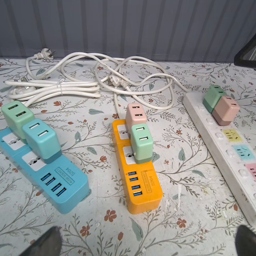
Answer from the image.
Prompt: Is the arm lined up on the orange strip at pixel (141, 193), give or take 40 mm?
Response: no

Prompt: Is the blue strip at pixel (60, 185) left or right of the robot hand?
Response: left

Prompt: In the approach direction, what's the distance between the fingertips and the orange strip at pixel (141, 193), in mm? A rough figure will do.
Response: 127 mm

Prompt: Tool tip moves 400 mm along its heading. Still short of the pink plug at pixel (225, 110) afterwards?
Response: no

